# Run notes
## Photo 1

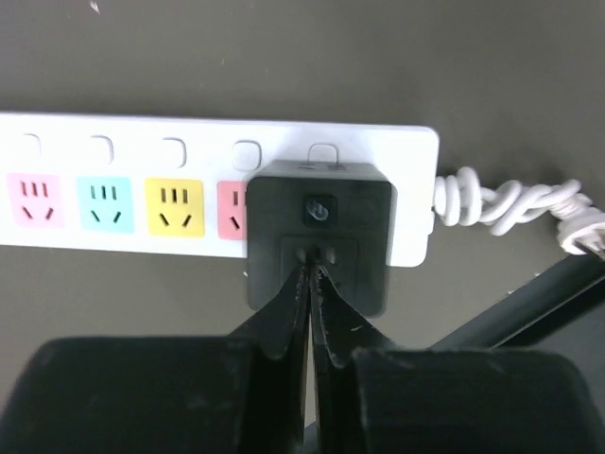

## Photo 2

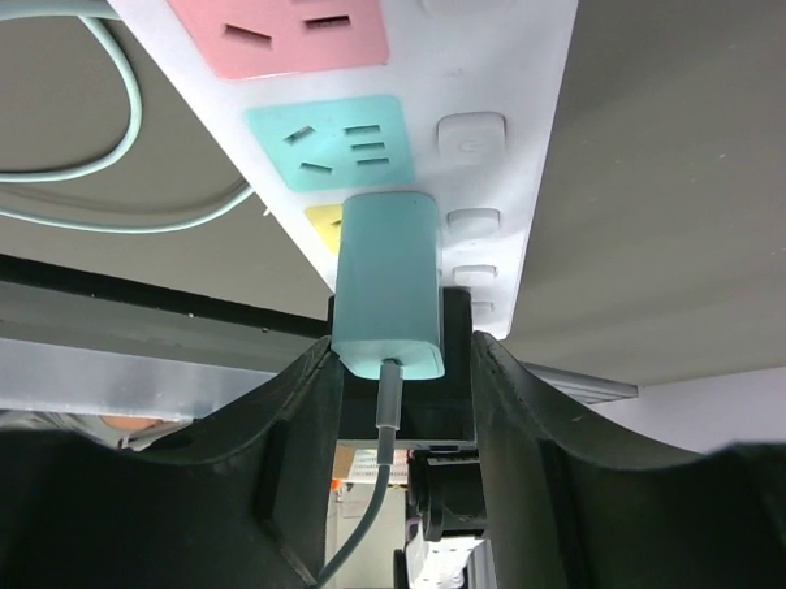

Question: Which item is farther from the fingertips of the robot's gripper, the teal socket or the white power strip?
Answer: white power strip

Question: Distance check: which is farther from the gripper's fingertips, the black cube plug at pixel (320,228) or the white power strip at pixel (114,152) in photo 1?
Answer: white power strip

